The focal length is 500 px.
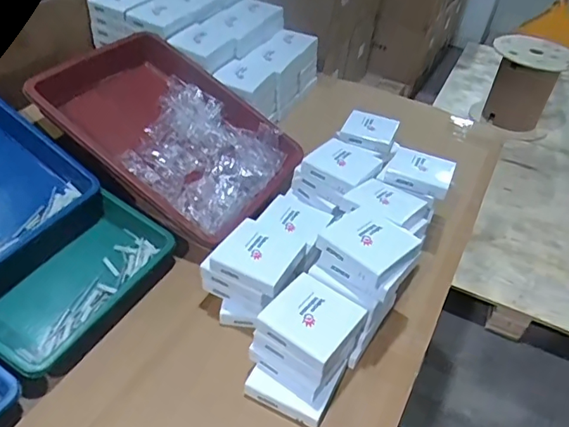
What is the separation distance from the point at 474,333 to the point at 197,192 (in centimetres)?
112.1

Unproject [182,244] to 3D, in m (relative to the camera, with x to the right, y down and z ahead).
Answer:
(-0.138, 0.042, 0.675)

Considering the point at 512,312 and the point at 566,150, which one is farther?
the point at 566,150

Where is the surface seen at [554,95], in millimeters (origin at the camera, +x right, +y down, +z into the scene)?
(1282, -562, 2379)

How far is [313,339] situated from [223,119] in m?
0.439

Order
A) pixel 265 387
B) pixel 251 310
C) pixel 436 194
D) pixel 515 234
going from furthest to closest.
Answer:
pixel 515 234 → pixel 436 194 → pixel 251 310 → pixel 265 387

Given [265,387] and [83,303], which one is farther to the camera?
[83,303]

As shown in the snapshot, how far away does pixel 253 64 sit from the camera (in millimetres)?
843

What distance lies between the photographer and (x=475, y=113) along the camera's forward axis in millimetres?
2131

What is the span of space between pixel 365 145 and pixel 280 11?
0.305 meters

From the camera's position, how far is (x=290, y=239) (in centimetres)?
61.3

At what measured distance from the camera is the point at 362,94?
1.052 meters

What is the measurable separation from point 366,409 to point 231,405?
0.480 ft

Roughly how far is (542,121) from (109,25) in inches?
73.12

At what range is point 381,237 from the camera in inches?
21.47

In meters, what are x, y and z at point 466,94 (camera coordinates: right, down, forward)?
(0.778, -0.510, 2.139)

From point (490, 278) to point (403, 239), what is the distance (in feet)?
3.611

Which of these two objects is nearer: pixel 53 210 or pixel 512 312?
pixel 53 210

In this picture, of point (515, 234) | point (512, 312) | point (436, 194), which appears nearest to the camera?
point (436, 194)

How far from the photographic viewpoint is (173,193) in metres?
0.710

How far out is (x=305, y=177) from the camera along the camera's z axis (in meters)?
0.682

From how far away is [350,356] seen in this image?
1.832ft

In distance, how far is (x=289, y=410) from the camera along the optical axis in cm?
51.5
